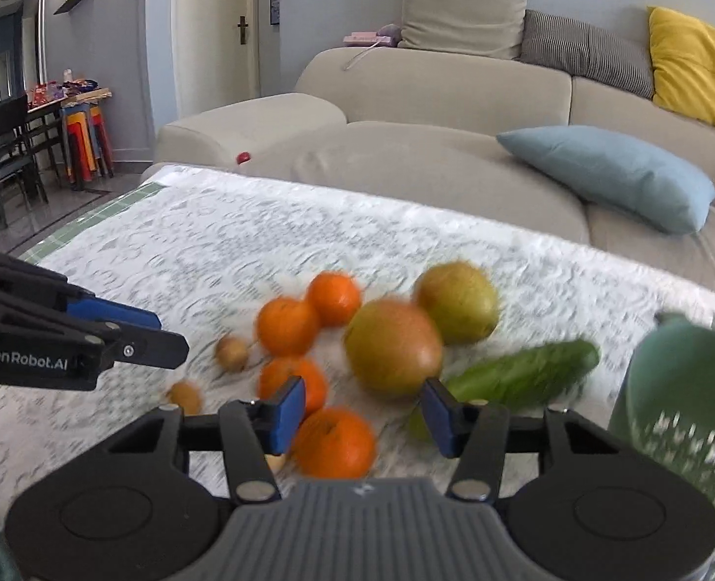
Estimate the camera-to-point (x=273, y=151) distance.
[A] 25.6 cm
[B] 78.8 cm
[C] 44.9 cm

B

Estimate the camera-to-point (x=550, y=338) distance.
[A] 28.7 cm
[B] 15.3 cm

A

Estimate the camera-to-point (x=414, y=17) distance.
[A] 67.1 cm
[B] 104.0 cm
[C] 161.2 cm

B

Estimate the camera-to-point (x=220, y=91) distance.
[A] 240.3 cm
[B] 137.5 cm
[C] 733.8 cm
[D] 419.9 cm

A

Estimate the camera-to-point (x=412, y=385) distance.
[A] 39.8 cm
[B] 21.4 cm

B

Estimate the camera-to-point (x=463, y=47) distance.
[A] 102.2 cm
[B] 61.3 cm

A

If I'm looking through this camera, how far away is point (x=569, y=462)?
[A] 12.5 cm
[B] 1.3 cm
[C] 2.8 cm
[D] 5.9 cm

D

